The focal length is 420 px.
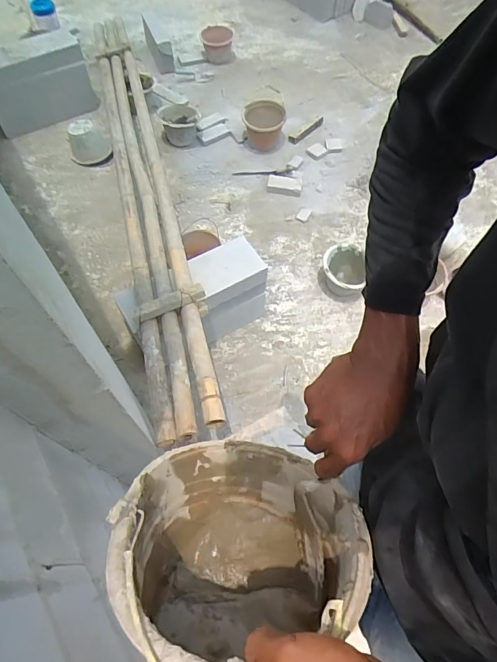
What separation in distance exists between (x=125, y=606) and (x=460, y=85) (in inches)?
18.24

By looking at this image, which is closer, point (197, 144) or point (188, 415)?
point (188, 415)

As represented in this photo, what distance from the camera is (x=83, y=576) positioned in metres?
0.606

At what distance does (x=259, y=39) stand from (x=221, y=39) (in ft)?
1.451

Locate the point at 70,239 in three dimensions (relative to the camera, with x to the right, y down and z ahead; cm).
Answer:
(-81.3, -41.6, 191.4)

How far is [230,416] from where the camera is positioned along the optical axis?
1755 mm

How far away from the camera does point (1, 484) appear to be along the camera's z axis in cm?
49.4

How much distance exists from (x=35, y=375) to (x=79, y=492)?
0.317 m

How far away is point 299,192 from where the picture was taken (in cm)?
231.9

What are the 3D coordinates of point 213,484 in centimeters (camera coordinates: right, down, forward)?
(-4.7, 20.7, 56.6)

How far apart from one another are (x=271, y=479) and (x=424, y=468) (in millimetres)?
233

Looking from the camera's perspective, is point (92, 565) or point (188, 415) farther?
point (188, 415)

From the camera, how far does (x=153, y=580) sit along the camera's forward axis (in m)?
0.502

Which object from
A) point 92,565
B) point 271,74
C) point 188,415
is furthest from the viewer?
point 271,74

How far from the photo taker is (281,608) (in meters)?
0.509

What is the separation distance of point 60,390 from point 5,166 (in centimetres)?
166.3

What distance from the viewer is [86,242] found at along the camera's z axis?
6.290ft

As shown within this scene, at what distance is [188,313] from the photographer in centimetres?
142.2

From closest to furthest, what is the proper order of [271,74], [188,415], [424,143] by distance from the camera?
1. [424,143]
2. [188,415]
3. [271,74]

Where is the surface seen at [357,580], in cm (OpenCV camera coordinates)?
(9.7, 22.4, 37.5)

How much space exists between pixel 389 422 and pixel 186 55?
90.29 inches

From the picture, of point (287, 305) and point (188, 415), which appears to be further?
point (287, 305)

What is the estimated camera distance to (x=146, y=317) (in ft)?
4.566
